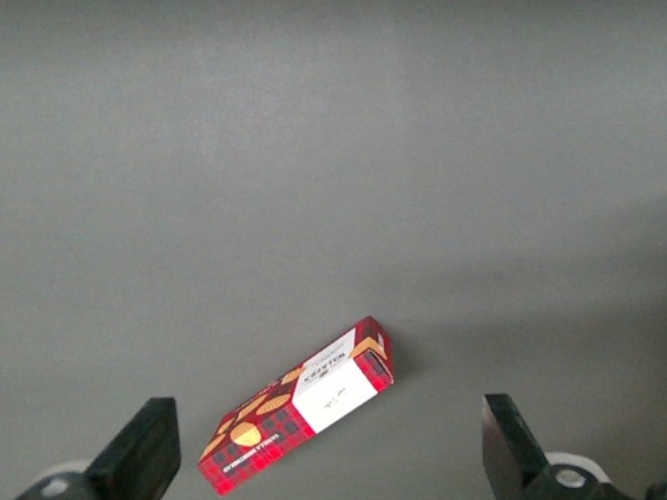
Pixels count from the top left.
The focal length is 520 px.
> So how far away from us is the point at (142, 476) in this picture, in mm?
about 124 millimeters
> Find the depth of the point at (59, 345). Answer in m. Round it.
about 0.60 meters
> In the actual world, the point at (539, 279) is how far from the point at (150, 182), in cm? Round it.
about 43 centimeters
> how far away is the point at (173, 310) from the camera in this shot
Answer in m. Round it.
about 0.58 meters
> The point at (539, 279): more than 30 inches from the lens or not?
no
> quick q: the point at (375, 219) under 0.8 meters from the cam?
yes
